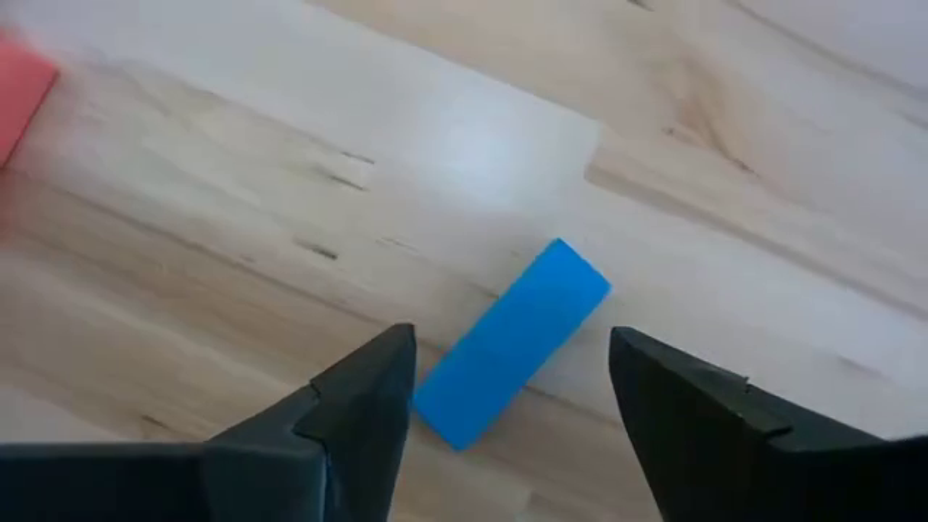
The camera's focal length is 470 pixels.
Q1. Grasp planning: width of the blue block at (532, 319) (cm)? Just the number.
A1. 2.6

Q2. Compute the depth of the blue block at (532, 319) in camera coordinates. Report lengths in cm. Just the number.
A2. 16.1

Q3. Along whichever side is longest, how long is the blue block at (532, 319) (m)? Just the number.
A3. 0.076

